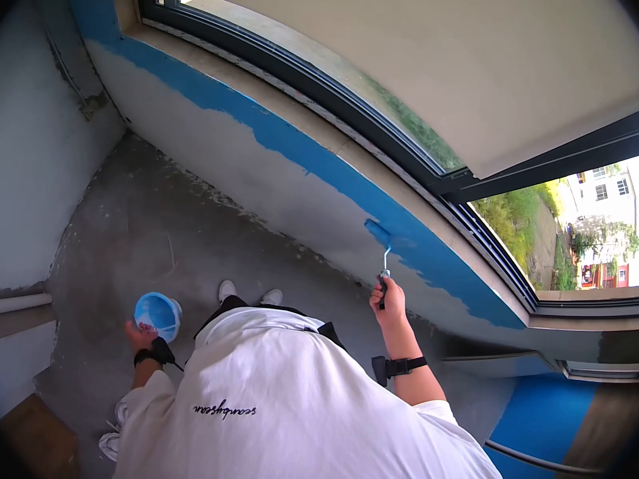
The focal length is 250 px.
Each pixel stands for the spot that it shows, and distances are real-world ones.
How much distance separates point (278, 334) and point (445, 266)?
0.612 m

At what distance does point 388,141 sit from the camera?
0.511 meters

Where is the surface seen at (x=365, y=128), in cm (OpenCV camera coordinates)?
(10.3, -24.4, 50.0)

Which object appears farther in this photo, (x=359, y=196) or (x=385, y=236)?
(x=385, y=236)

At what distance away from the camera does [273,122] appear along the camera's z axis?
513 millimetres

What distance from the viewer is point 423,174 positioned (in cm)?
54.8

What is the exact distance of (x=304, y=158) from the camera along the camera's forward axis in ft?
2.002

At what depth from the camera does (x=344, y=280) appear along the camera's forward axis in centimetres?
156.9

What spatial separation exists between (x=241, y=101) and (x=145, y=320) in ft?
2.471

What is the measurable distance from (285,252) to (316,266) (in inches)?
8.43

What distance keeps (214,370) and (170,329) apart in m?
0.558

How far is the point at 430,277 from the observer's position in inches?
35.66

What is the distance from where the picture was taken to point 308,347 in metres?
0.366

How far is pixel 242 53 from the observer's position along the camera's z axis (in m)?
0.420

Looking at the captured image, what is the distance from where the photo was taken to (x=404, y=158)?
0.532m

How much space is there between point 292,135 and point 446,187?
0.395 meters

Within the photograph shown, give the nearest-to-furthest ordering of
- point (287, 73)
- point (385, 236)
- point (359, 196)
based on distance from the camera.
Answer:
point (287, 73) → point (359, 196) → point (385, 236)

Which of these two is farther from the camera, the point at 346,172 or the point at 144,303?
the point at 144,303

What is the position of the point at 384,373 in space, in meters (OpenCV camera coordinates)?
(0.137, 0.284, 0.452)

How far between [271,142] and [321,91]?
202 millimetres

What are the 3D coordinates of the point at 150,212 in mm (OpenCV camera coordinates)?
(-990, -147, 1192)

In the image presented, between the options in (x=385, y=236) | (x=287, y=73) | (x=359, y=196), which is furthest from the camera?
(x=385, y=236)
